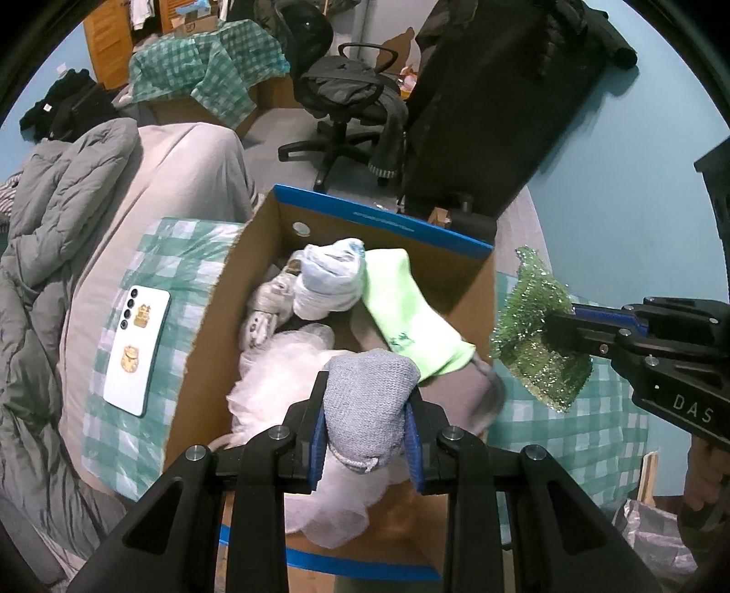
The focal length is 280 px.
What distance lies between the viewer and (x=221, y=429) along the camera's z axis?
0.729 ft

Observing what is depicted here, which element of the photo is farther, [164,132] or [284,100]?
[284,100]

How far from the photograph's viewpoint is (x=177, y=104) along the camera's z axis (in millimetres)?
968

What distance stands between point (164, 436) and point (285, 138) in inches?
64.33

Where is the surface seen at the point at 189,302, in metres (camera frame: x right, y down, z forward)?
(-0.210, -0.006, 0.291)

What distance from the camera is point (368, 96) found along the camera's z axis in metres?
0.821

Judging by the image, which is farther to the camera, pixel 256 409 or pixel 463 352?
pixel 463 352

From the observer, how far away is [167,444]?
5.60 inches

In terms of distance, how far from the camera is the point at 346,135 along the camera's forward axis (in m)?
1.203

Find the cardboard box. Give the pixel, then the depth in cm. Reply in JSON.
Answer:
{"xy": [383, 218], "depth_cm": 24.6}

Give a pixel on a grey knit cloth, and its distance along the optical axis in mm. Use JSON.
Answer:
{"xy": [365, 402], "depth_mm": 93}

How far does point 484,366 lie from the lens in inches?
7.69

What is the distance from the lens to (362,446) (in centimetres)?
8.5

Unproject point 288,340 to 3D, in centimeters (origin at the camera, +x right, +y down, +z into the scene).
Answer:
(-5.7, 2.5, 20.5)

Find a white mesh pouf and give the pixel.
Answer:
[292,365]

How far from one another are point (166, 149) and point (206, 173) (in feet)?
0.712

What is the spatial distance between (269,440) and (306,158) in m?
1.541

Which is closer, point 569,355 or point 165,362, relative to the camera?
point 569,355

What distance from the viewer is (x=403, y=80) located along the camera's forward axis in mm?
1410

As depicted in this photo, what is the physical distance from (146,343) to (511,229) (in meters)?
1.233
